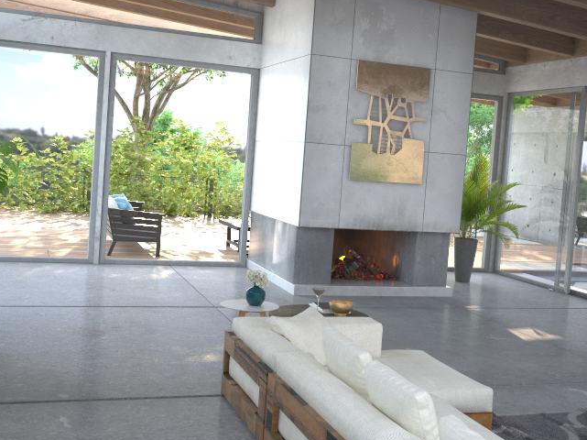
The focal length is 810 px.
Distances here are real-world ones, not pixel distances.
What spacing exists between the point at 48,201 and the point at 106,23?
233cm

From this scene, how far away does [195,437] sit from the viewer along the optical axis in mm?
4447

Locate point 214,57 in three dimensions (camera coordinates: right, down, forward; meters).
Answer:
(-1.03, -2.13, 10.69)

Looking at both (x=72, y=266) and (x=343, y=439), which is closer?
(x=343, y=439)

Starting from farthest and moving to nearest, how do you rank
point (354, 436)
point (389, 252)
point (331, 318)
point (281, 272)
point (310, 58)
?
point (389, 252)
point (281, 272)
point (310, 58)
point (331, 318)
point (354, 436)

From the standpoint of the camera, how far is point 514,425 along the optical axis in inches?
193

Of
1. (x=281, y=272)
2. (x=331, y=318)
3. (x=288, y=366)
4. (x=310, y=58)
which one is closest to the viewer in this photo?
(x=288, y=366)

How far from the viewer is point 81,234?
1046cm

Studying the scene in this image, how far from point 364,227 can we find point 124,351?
12.6 feet

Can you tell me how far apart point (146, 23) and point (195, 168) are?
1954 mm

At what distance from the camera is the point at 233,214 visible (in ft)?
36.2

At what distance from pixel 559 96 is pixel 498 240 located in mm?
2443

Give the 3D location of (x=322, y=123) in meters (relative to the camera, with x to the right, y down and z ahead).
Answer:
(0.33, -1.08, 9.02)

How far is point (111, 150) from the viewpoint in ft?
34.2

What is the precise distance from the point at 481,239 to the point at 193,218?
14.5ft

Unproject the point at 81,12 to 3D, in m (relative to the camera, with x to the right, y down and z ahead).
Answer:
(-2.63, -2.58, 10.18)

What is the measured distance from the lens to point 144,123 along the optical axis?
10552mm

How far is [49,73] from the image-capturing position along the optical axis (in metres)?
10.1

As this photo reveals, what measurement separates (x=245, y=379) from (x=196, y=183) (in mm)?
6318

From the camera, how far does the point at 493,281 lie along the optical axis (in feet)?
37.0

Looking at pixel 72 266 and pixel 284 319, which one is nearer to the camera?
pixel 284 319

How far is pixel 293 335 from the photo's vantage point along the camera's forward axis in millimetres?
4750

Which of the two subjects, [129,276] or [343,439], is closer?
[343,439]
